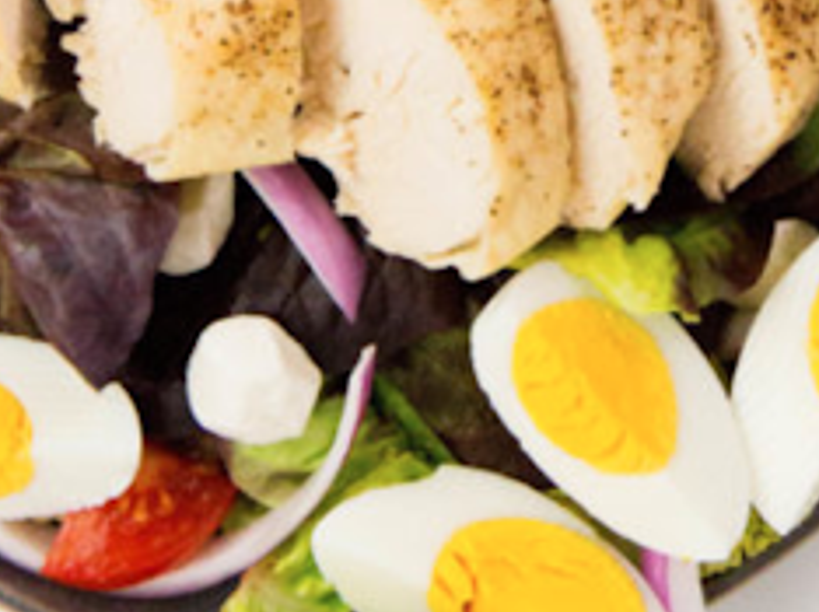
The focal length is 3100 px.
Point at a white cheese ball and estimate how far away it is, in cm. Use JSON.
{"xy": [250, 382], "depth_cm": 46.3}
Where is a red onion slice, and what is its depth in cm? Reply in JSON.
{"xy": [229, 547], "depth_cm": 48.4}
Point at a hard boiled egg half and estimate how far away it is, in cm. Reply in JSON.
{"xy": [495, 578], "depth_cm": 47.1}
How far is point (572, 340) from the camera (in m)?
0.464
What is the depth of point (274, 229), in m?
0.477
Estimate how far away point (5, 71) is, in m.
0.457
